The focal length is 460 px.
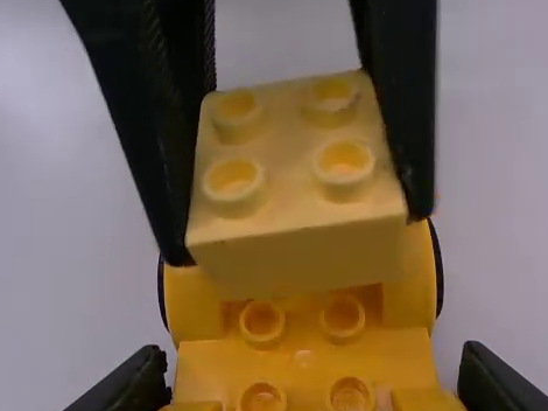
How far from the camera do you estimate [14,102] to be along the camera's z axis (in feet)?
0.614

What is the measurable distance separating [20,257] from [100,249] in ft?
0.078

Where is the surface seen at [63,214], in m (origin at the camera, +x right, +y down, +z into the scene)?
(-0.065, 0.003, 0.148)

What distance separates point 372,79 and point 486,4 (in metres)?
0.160

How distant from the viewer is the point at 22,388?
0.114 metres

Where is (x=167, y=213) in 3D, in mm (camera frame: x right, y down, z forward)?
(-15, 1, 69)

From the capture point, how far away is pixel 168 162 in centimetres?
6.7

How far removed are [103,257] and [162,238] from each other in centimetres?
7.4

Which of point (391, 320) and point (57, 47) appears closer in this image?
point (391, 320)

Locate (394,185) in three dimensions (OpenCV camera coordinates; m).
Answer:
(0.018, -0.003, 0.067)

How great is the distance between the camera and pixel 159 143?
0.218 ft

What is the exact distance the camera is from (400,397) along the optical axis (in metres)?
0.076

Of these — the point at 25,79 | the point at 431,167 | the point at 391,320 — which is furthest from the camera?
the point at 25,79

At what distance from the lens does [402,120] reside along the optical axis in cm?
6.3

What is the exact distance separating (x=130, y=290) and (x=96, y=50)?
0.079 meters

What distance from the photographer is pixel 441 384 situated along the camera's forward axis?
3.22 inches

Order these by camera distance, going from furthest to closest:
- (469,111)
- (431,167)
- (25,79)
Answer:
1. (25,79)
2. (469,111)
3. (431,167)

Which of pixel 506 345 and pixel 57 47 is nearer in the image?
pixel 506 345

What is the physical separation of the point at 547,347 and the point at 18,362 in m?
0.130

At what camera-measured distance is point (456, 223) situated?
0.128 m

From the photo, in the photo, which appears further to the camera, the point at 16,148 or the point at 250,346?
the point at 16,148

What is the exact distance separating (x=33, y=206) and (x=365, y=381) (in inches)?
4.77

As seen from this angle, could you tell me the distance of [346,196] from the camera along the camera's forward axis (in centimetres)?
6.6
